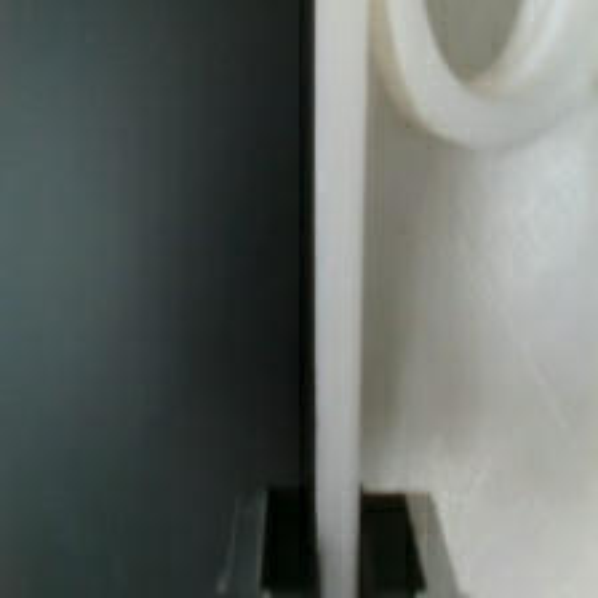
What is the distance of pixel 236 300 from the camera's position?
0.111m

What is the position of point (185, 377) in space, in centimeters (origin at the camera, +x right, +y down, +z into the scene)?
(-3.2, 1.3, 11.4)

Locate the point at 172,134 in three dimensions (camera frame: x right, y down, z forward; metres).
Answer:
(-0.033, -0.022, 0.105)

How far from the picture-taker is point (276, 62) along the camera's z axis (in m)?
0.102

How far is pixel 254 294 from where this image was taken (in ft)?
0.362

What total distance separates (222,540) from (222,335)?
3.5 cm

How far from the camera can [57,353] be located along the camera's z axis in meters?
0.115

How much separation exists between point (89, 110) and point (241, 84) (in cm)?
3.9

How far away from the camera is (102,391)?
0.381ft

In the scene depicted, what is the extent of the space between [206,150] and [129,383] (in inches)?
1.67

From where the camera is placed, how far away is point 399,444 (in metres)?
0.089

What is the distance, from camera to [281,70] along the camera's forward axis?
0.102 m

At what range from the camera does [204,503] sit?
4.70 inches

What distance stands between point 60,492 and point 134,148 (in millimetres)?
61

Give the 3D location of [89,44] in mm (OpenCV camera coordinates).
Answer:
(-52, -34, 104)

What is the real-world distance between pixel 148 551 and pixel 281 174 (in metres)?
0.073

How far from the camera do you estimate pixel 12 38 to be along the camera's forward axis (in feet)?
0.338
